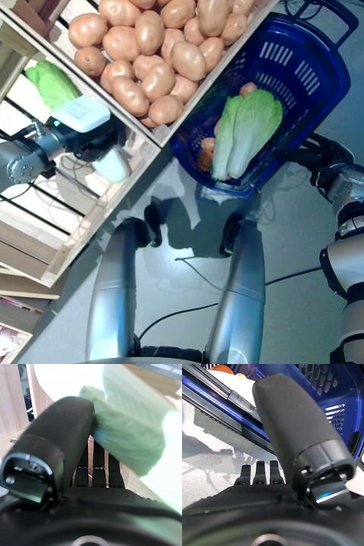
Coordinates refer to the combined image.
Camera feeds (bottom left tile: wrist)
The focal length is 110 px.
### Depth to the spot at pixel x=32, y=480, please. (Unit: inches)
2 inches

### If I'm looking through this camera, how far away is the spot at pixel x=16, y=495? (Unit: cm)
5 centimeters

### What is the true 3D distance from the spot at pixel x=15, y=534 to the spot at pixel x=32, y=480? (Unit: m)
0.02 meters

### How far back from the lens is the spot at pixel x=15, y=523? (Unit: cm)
4 centimeters

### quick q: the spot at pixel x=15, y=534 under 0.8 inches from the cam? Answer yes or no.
no

